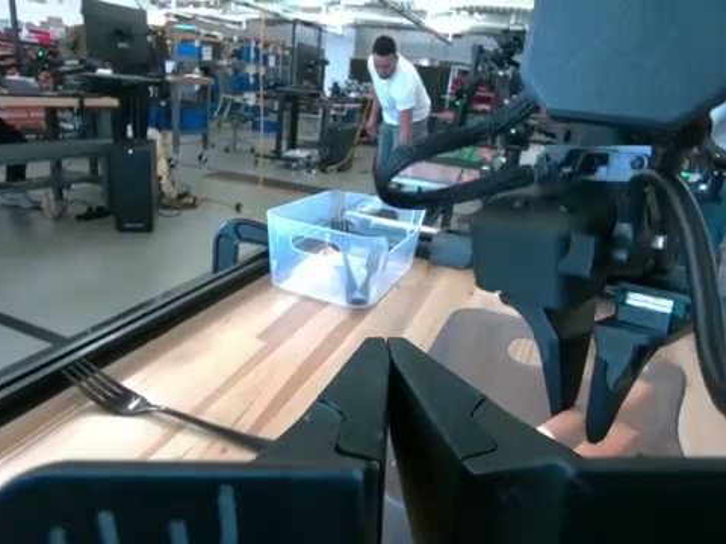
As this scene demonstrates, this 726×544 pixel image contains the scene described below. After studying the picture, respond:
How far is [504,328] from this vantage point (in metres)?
0.337

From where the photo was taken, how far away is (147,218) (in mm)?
3468

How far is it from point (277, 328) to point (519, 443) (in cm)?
40.9

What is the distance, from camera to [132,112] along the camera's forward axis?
3565mm

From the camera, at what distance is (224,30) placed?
4.999 meters

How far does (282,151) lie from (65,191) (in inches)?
94.50

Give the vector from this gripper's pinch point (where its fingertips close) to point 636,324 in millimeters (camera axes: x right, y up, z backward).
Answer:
(116, -3, -113)

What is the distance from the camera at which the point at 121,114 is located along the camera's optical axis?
3.552 metres

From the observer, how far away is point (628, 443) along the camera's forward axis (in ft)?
1.012

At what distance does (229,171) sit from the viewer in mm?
5315

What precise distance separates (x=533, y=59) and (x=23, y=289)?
2846 mm

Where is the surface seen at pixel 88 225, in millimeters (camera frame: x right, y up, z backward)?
(-1953, 328, -3392)

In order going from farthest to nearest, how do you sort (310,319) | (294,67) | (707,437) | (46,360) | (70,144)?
1. (294,67)
2. (70,144)
3. (310,319)
4. (707,437)
5. (46,360)

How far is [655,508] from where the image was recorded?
36mm

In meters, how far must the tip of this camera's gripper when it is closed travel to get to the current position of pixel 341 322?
0.376

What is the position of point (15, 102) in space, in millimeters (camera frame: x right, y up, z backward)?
(-2156, 1057, -2934)

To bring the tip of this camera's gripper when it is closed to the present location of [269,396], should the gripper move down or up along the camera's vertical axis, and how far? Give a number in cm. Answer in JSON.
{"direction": "down", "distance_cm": 7.1}

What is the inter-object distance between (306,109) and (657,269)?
568.6 cm

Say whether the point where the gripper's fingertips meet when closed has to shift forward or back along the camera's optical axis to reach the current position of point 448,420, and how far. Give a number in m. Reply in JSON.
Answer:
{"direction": "back", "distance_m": 0.042}

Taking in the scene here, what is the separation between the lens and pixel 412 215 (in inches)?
25.33

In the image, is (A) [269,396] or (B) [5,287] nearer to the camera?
(A) [269,396]

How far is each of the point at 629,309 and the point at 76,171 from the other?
431.2cm

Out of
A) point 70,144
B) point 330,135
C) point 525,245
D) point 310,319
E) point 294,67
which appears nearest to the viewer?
point 525,245

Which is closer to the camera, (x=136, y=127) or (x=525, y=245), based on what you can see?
(x=525, y=245)

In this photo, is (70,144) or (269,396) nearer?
(269,396)

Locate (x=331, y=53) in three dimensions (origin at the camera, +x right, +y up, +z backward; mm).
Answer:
(-333, 2306, -5163)

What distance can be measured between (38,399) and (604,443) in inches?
14.19
